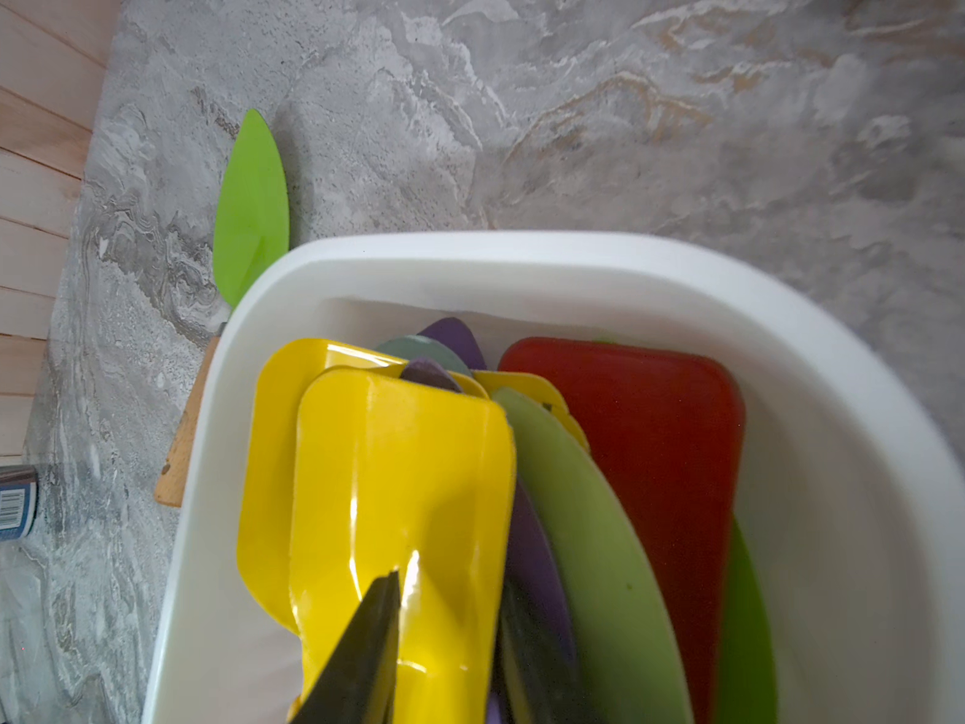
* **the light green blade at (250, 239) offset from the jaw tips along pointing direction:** 17.3cm.
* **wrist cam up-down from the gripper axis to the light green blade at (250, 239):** Up 4.3cm.
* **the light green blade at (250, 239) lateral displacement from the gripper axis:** Left 11.4cm.
